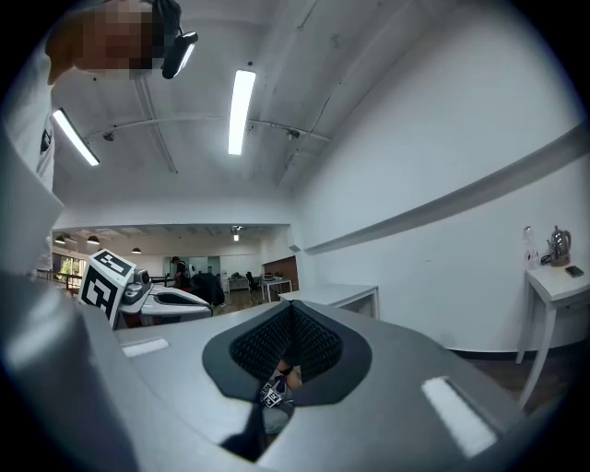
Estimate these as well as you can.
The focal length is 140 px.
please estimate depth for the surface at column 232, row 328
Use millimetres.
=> 64 mm
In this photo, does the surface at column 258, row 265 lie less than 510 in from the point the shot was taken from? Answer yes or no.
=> yes
